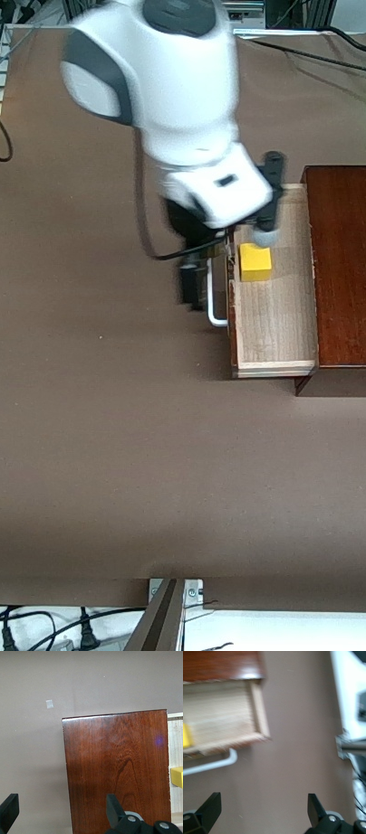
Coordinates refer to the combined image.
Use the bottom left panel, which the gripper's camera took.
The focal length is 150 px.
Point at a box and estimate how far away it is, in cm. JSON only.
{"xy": [117, 772], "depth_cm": 37.3}
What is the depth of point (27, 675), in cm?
55.8
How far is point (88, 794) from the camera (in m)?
0.378
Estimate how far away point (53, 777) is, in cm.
58.6
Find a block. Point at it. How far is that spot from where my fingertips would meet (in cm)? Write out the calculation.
Where the fingertips would meet: pixel (62, 799), depth ≈ 16.4 cm
Block: pixel (182, 777), depth ≈ 42.0 cm
Forward = object depth - fingertip depth = 42.0 - 16.4 = 25.6 cm
Right of the fingertips ≈ 32.5 cm
Down from the fingertips ≈ 3.6 cm
Total distance = √(forward² + right² + down²) = √(25.6² + 32.5² + 3.6²) = 41.5 cm
